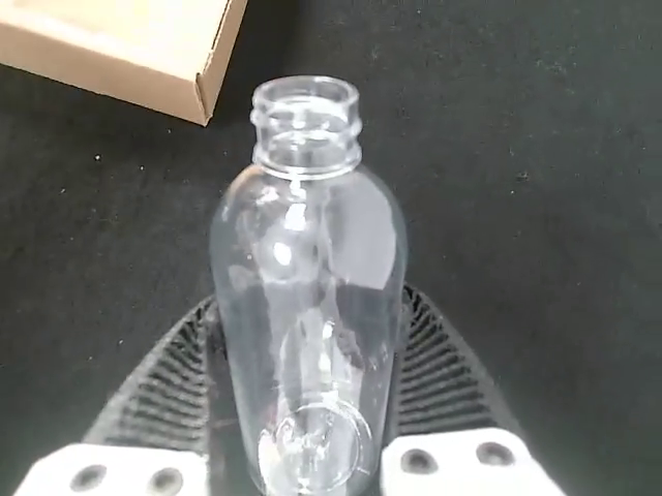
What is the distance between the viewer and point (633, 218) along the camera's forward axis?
0.246 m

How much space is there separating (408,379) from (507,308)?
139mm

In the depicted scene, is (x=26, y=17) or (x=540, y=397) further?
(x=540, y=397)

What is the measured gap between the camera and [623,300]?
0.791 ft

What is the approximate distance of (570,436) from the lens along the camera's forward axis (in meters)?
0.231

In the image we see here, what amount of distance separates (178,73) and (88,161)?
2.88 inches

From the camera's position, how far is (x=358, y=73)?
0.779ft

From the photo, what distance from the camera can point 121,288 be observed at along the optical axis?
21.6 centimetres

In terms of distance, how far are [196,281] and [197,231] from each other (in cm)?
2.3

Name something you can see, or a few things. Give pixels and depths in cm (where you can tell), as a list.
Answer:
- box (134, 52): 17.9 cm
- clear bottle (308, 259)

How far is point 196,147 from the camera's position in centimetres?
22.6

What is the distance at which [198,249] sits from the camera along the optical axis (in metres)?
0.221

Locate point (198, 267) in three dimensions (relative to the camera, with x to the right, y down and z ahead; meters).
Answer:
(-0.060, 0.012, 0.221)

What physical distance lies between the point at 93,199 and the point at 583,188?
24.3cm

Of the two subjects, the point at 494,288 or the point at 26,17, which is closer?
the point at 26,17

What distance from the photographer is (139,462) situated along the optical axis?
9.0cm

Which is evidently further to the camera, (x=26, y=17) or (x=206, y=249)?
(x=206, y=249)

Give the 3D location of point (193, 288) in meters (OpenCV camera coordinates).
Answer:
(-0.061, 0.022, 0.219)
